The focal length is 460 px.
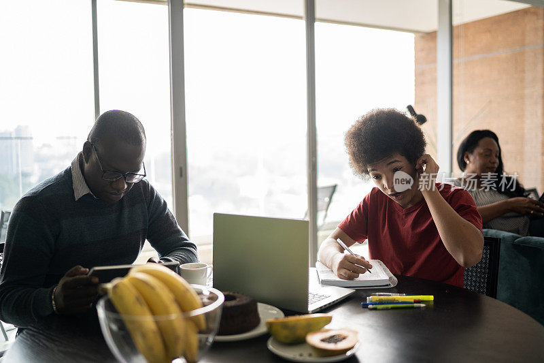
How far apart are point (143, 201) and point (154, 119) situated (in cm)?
140

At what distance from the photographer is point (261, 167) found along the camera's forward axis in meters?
3.79

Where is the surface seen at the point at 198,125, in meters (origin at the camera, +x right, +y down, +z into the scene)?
(-0.53, -0.41, 3.37)

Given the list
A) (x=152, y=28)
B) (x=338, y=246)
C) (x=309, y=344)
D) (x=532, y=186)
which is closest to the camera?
(x=309, y=344)

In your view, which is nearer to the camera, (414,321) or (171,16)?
(414,321)

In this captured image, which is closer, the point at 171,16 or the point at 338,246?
the point at 338,246

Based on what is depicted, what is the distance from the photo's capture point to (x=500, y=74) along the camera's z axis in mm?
4699

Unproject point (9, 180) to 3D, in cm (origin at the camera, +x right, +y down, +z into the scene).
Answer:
(-159, 0, 280)

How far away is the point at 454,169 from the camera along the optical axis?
4695 mm

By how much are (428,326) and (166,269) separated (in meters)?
0.69

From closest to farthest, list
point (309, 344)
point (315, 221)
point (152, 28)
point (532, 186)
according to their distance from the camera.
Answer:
point (309, 344) < point (152, 28) < point (315, 221) < point (532, 186)

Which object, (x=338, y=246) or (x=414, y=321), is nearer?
(x=414, y=321)

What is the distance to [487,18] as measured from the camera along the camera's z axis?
4648 millimetres

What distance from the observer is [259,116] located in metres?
3.70

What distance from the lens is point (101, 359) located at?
1019 mm

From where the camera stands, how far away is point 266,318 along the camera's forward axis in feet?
3.97

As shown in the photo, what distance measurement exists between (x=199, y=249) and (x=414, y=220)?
70.5 inches

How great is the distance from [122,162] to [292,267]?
0.73 metres

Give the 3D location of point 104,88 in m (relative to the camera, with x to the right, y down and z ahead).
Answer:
(-1.09, -0.61, 3.01)

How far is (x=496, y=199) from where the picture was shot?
336cm

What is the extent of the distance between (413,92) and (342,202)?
1.30 meters

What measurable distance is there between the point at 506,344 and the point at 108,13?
291 cm

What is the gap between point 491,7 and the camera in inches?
183
